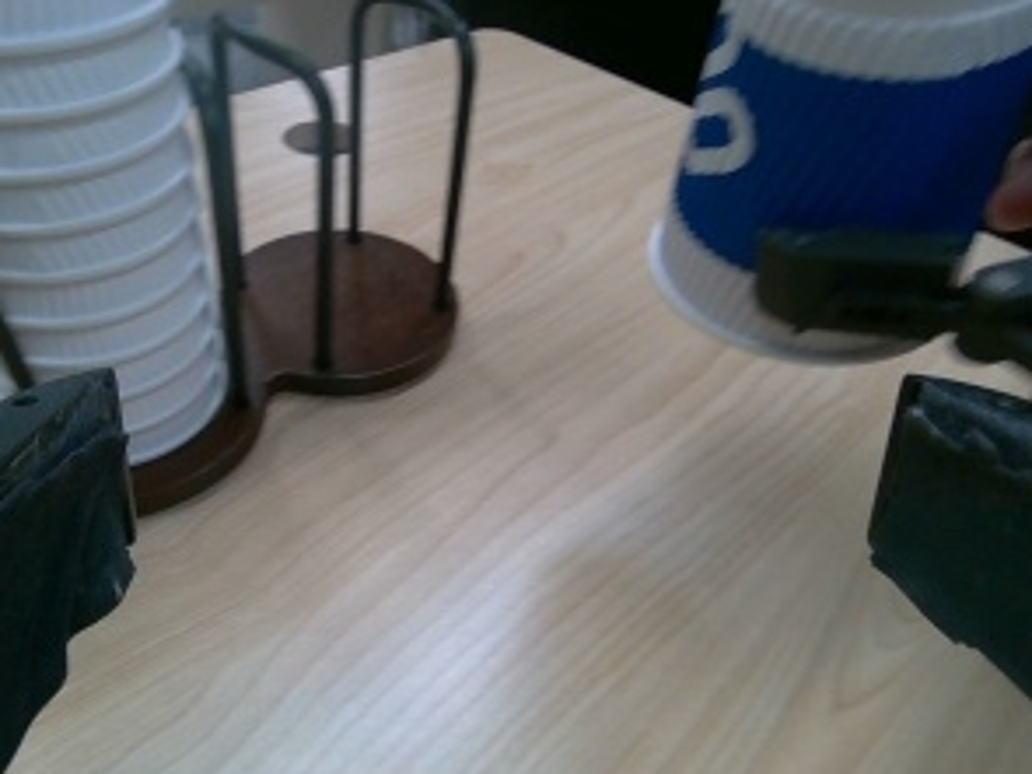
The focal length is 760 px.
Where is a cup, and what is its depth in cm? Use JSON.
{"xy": [869, 71], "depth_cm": 14.7}
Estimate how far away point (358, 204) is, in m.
0.359
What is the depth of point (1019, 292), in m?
0.144
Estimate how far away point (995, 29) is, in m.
0.139
